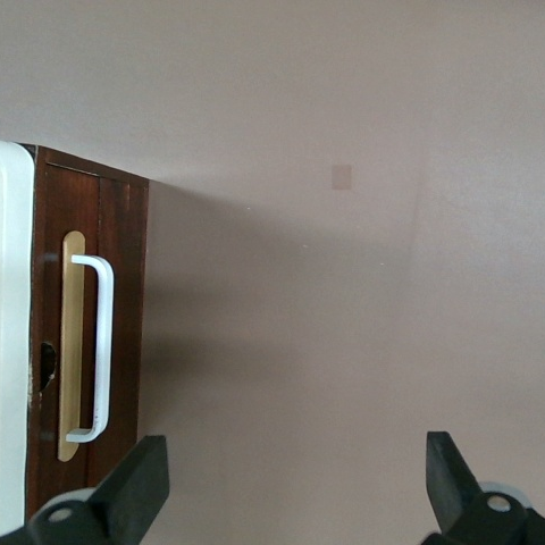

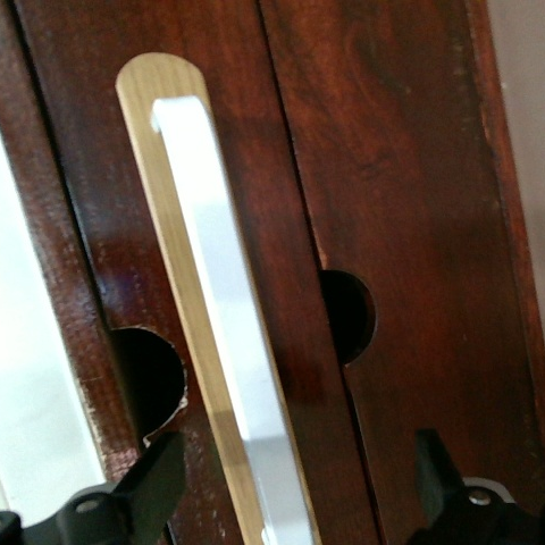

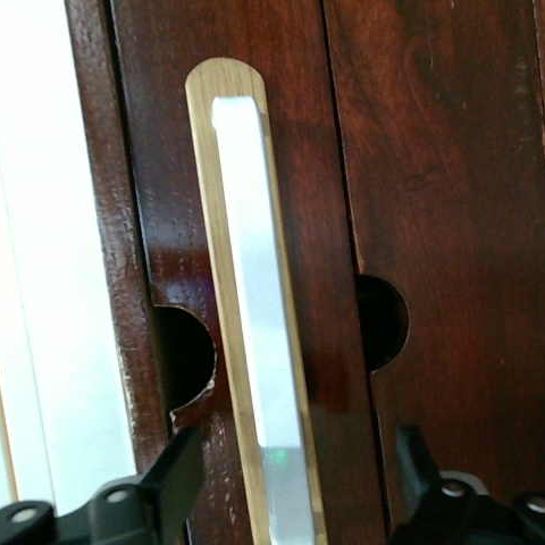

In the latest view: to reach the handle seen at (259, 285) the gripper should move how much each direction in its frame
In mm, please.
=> left: 10mm; up: 53mm; back: 13mm
